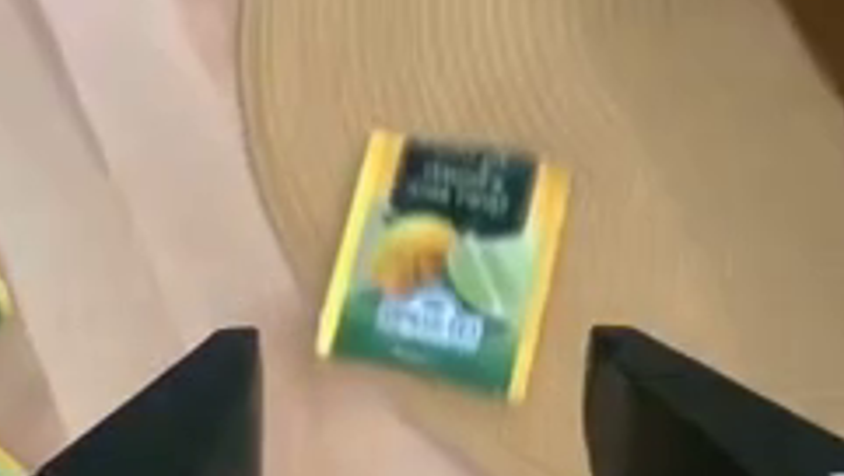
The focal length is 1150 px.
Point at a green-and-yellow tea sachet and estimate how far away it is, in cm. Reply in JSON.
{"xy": [439, 285], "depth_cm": 35.1}
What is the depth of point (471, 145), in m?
0.371
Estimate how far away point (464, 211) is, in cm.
35.7
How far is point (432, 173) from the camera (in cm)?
36.4
